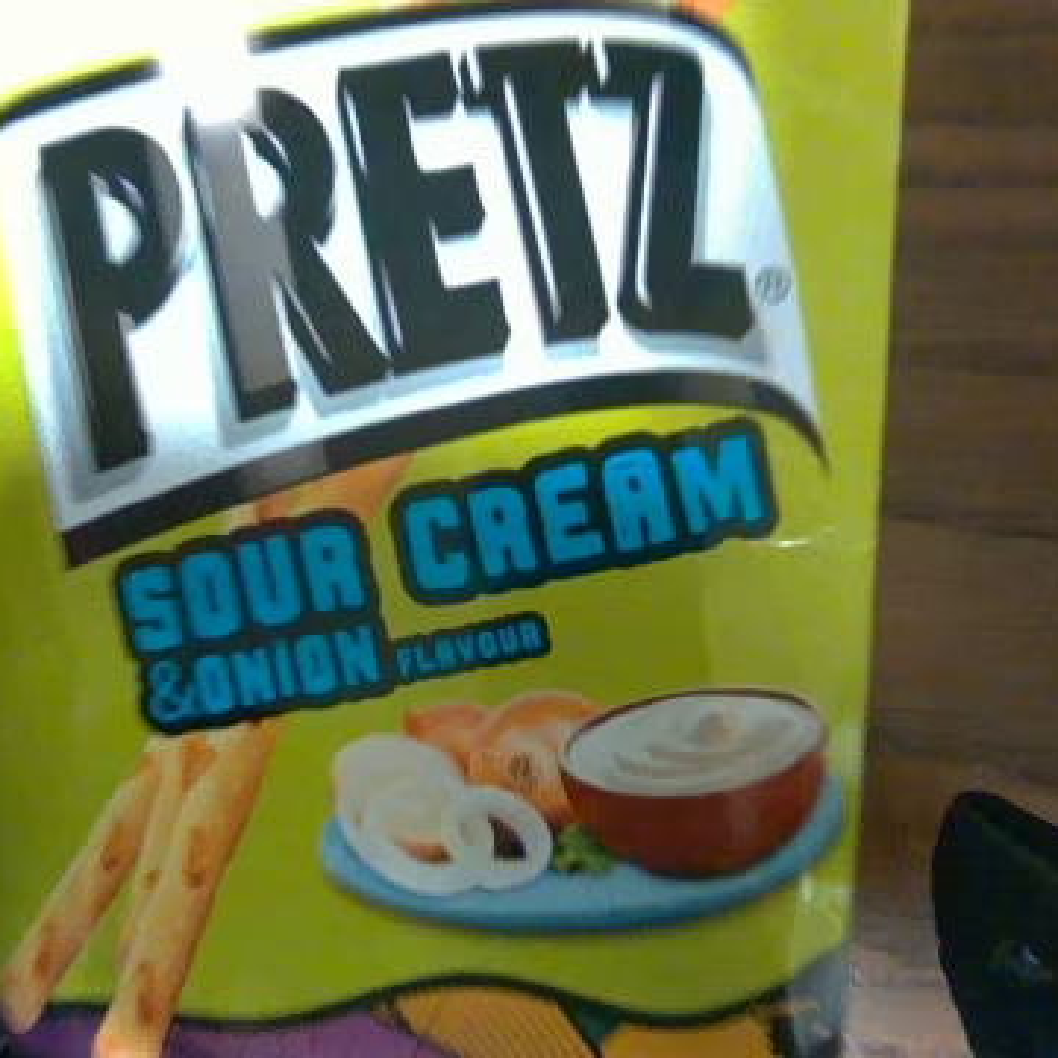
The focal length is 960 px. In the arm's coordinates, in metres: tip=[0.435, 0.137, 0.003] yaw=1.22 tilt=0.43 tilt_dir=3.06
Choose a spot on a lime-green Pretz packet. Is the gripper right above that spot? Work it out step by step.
Lime-green Pretz packet: at (439, 501)
Spot straight below the gripper: (453, 874)
Offset right in the picture ≈ 0.001 m
Offset up in the picture ≈ 0.038 m
Picture right, in the arm's axes = (cos(yaw), sin(yaw)) = (cos(1.22), sin(1.22)) = (0.344, 0.939)
Picture up, in the arm's axes = (-sin(yaw), cos(yaw)) = (-0.939, 0.344)
Move = offset right × picture right + offset up × picture up = 0.001 × (0.344, 0.939) + 0.038 × (-0.939, 0.344) = (-0.035, 0.014) m
Goal = tip + move = (0.435, 0.137) + (-0.035, 0.014) = (0.400, 0.151) m
Length of the move = √((-0.035)² + 0.014²) = 0.038 m
Lined up (within 0.02 m)? 0.038 ≥ 0.02, so no
